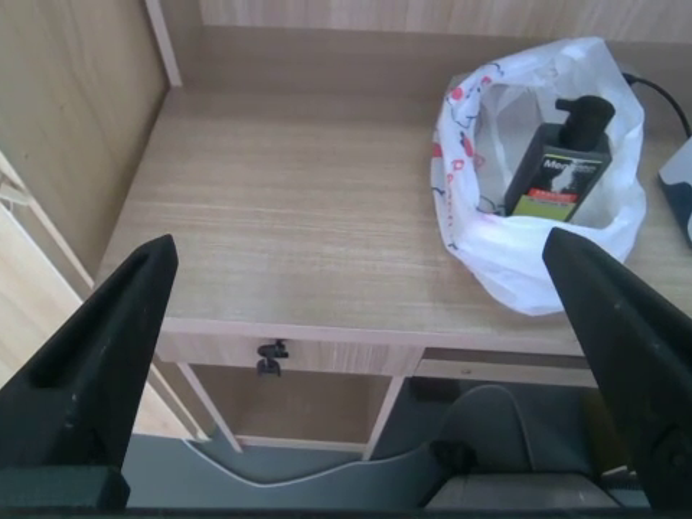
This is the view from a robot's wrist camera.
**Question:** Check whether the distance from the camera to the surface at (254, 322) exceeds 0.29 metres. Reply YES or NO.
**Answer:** YES

